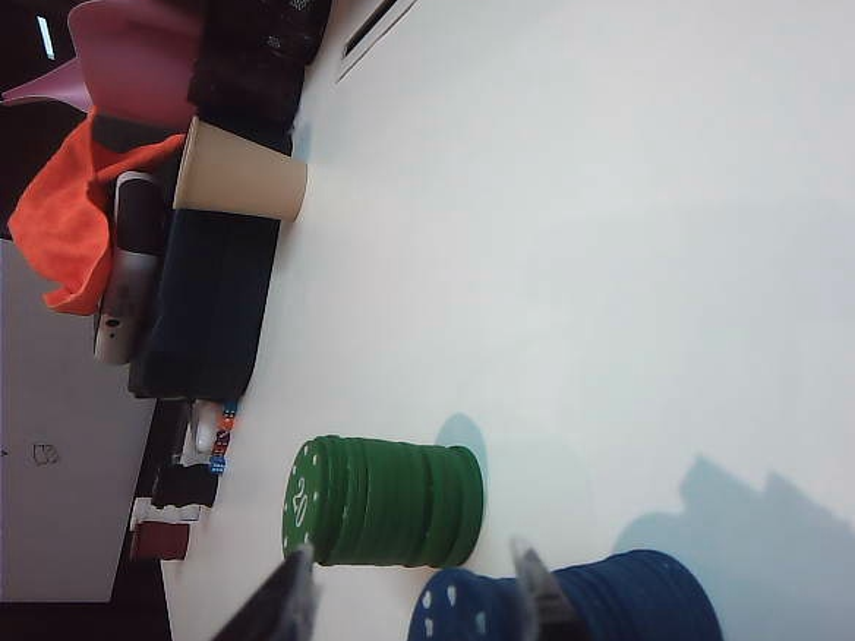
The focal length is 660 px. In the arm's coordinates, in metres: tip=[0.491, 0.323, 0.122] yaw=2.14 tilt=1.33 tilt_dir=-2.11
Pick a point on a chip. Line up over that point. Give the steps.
Chip: at (456, 616)
Spot straight below the gripper: (759, 584)
Gap right in the picture ≈ -0.024 m
Gap up in the picture ≈ -0.007 m
Picture right, in the arm's axes = (cos(yaw), sin(yaw)) = (cos(2.14), sin(2.14)) = (-0.539, 0.842)
Picture up, in the arm's axes = (-sin(yaw), cos(yaw)) = (-0.842, -0.539)
Move = gap right × picture right + gap up × picture up = -0.024 × (-0.539, 0.842) + (-0.007) × (-0.842, -0.539) = (0.019, -0.016) m
Target = tip + move = (0.491, 0.323) + (0.019, -0.016) = (0.510, 0.307) m
Length of the move = √(0.019² + (-0.016)²) = 0.025 m
Lined up to begin with (within 0.02 m)? 0.025 ≥ 0.02, so no
